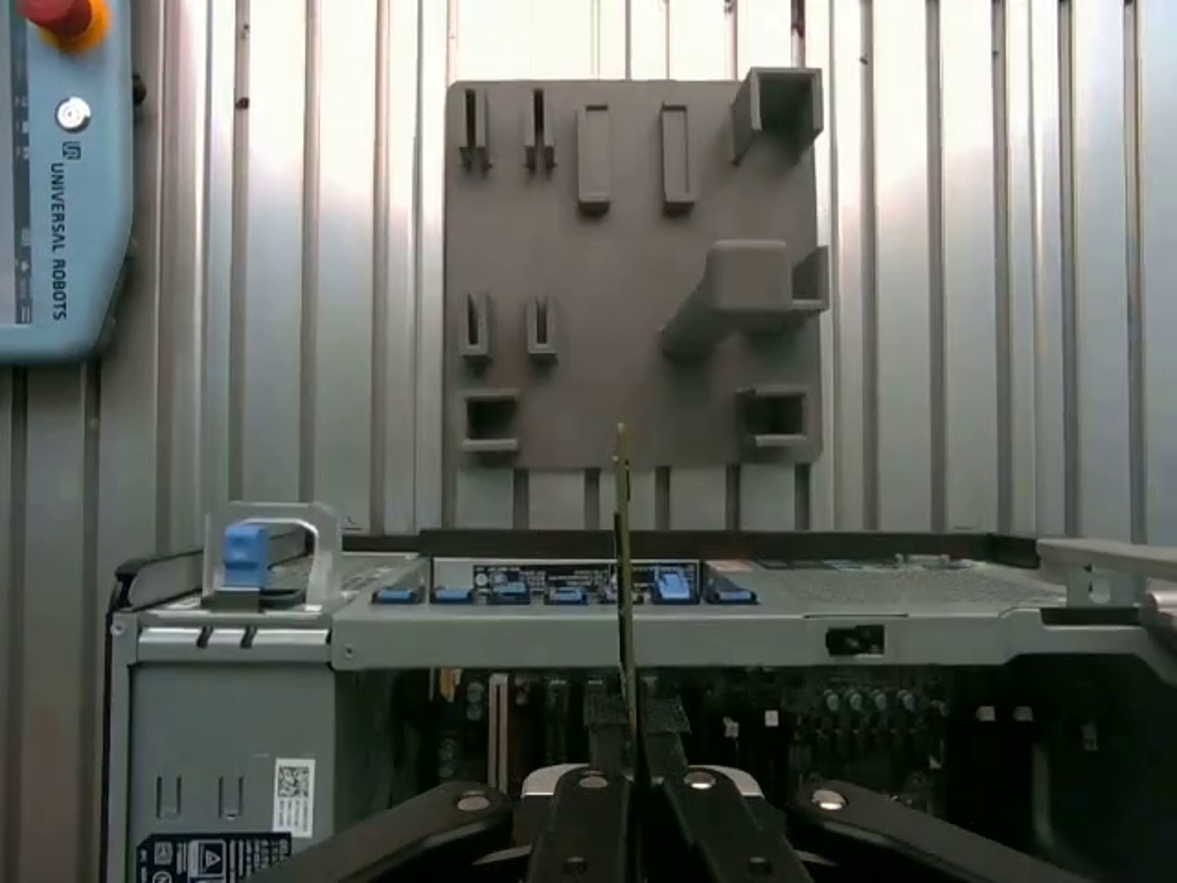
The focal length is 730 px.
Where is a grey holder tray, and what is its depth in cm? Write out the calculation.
Position in the image: (639, 276)
Endpoints: (629, 83), (640, 466)
Size in pixels = √((640 − 629)² + (466 − 83)²) = 383 px
Actual size ≈ 21.5 cm
Depth = focal length × actual size ÷ size in pixels = 730 × 21.5 ÷ 383 = 41.0 cm
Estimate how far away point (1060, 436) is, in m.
0.418
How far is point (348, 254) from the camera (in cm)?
40.7
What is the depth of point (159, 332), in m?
0.402
